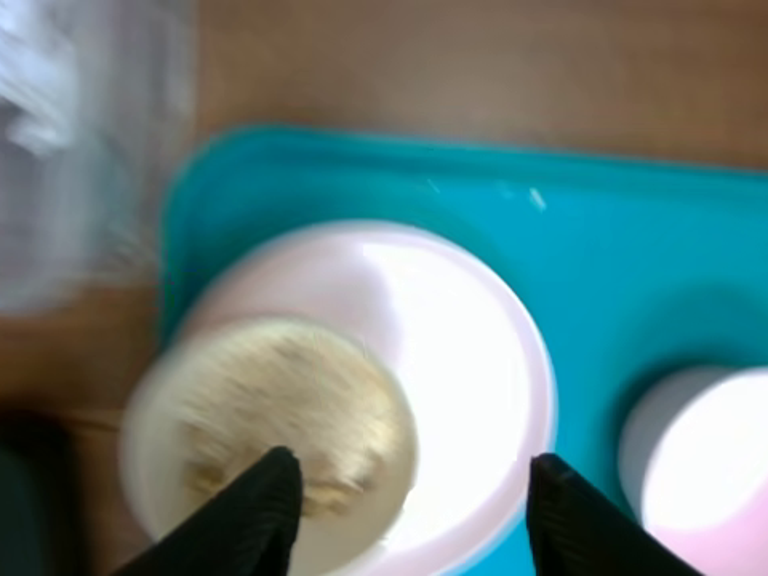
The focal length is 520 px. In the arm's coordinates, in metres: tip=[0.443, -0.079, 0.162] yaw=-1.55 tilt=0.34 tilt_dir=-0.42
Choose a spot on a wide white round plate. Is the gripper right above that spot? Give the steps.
Wide white round plate: pixel (455, 343)
Going straight down, the gripper lands at: (363, 310)
Gap right in the picture ≈ 0.045 m
Gap up in the picture ≈ -0.017 m
Picture right, in the arm's axes = (cos(yaw), sin(yaw)) = (cos(-1.55), sin(-1.55)) = (0.021, -1.000)
Picture up, in the arm's axes = (-sin(yaw), cos(yaw)) = (1.000, 0.021)
Move = gap right * picture right + gap up * picture up = 0.045 * (0.021, -1.000) + (-0.017) * (1.000, 0.021) = (-0.016, -0.045) m
New position = tip + move = (0.443, -0.079) + (-0.016, -0.045) = (0.427, -0.124) m
Distance to move = sqrt((-0.016)^2 + (-0.045)^2) = 0.048 m
Lined up (within 0.02 m)? 0.048 >= 0.02, so no
